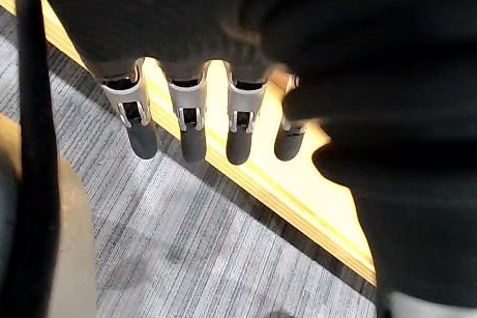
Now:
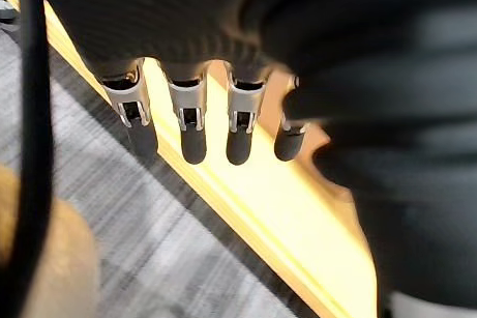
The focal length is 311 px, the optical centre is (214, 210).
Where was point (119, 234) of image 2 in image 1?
[98, 189]
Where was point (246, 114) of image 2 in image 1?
on the gripper
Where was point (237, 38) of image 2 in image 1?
on the gripper
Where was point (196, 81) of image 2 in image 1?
on the gripper
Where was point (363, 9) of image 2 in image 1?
on the gripper
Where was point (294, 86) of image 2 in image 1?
on the gripper
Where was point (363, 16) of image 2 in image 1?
on the gripper
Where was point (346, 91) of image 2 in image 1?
on the gripper
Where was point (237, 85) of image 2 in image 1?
on the gripper
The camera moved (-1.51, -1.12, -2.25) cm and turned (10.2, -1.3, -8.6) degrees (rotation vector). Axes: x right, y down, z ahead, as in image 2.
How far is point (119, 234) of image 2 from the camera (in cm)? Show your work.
In image 1: (98, 189)
Lens distortion: small
With the camera's turn undone = (98, 189) rotated by (-10.2, 1.3, 8.6) degrees = (106, 228)
Shift in x = 106 − 119 = -13 px
Pixels from centre = 106 − 214 = -108 px
Depth = (focal length × move right − pixels from centre × move ahead) ÷ shift = (311 × (-1.51) − (-108) × (-2.25)) ÷ (-13) = (-469.61 − 243) ÷ (-13) = -712.61 ÷ (-13) = 54.8 cm
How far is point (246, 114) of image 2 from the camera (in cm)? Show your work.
In image 1: it moves with the camera, so can't triangulate
Depth ≈ 14.0 cm
